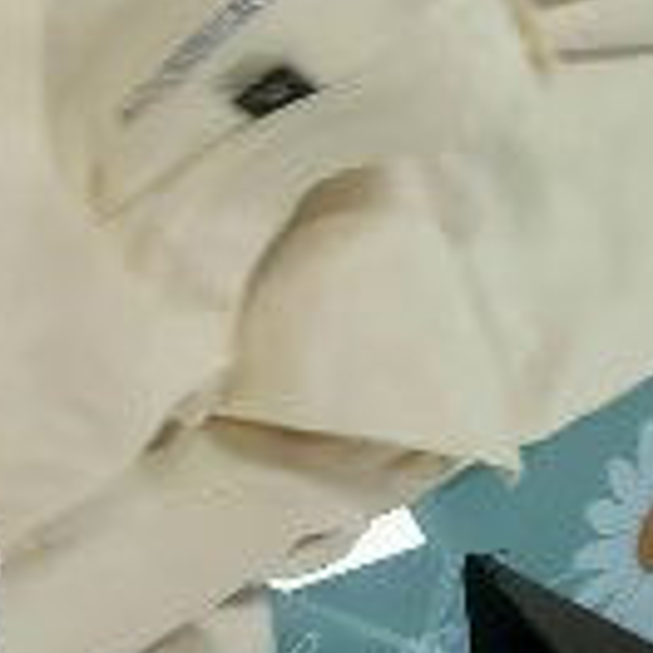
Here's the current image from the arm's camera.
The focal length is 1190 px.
The camera sees the spot at <116, 32> at a depth of 12 inches.
The distance between the lens and the spot at <264, 383> is 13 inches.
The spot at <279, 492> has a depth from the camera of 13 inches.
For the spot at <457, 620> versus the spot at <249, 353>, closer to the camera is the spot at <249, 353>.
